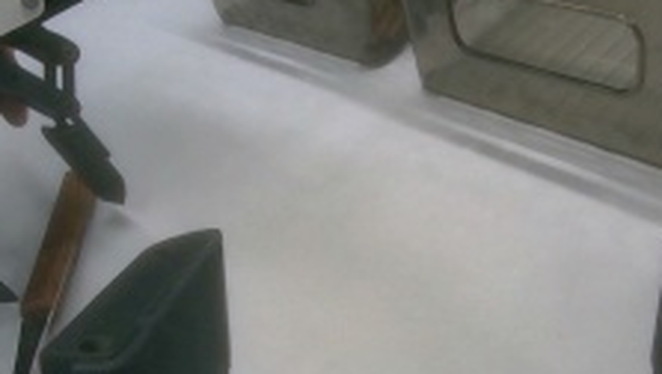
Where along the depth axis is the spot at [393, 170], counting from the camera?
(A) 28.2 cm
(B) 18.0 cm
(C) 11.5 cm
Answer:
(A) 28.2 cm
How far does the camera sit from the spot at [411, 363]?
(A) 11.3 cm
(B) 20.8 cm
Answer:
(B) 20.8 cm
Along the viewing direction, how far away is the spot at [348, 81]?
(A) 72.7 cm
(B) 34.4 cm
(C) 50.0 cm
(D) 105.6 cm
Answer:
(B) 34.4 cm
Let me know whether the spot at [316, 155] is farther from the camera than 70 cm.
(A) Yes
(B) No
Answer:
(B) No
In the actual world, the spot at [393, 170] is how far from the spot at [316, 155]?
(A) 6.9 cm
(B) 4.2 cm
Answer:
(B) 4.2 cm
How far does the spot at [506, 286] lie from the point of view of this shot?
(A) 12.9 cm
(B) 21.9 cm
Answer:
(B) 21.9 cm
